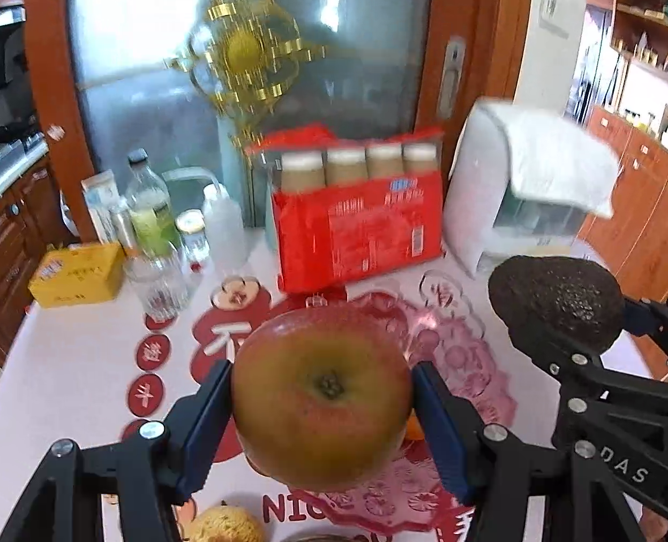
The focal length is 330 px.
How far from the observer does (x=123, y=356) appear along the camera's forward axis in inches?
14.99

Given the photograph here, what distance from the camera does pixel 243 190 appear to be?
59.7cm

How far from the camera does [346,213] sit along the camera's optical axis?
0.44 meters

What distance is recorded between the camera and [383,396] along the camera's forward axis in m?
0.09

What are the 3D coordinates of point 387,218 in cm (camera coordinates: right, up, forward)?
(7.7, 7.7, 47.3)

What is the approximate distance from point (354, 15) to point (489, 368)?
0.54 metres

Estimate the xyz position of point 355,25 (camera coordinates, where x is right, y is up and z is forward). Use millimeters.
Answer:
(39, 393, 419)

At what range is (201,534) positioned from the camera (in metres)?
0.20

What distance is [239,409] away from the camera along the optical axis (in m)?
0.09

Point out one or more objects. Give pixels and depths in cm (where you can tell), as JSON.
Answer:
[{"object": "white appliance", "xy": [520, 204]}, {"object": "yellowed apple", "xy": [228, 536], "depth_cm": 20.2}, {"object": "avocado", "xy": [557, 303], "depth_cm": 12.7}]

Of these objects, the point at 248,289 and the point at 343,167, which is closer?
the point at 343,167

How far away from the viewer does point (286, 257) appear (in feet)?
1.48

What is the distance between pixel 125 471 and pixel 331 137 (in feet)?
1.51

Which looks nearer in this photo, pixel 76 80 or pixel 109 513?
pixel 109 513

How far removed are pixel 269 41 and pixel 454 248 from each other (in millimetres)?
472

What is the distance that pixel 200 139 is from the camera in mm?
509

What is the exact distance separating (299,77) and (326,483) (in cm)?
53.9

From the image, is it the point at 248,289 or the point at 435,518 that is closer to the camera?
the point at 435,518
